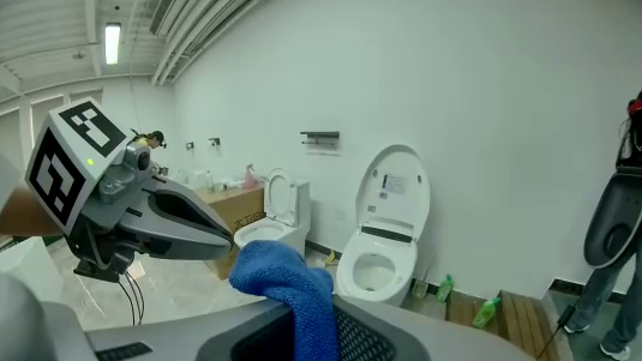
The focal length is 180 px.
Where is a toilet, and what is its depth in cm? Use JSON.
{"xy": [378, 256], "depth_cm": 100.9}
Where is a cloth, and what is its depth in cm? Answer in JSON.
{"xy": [301, 314], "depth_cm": 8.4}
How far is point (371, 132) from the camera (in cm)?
114.6
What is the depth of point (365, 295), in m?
0.732
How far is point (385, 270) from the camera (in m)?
1.058
